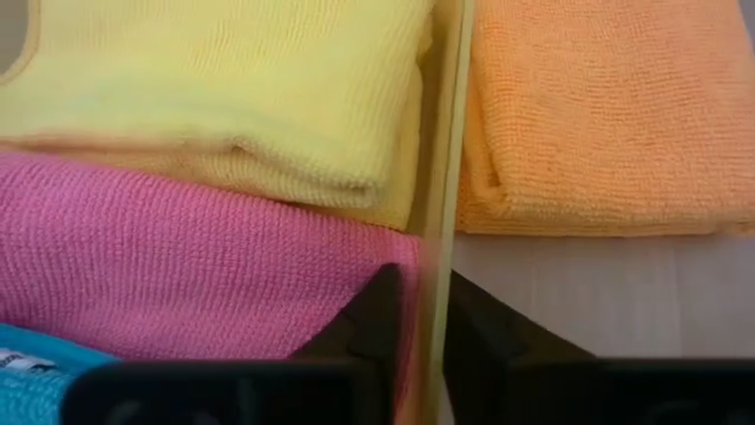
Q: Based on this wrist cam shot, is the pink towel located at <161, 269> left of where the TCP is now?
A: yes
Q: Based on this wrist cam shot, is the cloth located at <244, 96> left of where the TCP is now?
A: yes
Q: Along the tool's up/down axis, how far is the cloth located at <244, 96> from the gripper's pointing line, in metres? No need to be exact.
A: I'd say 0.05 metres up.
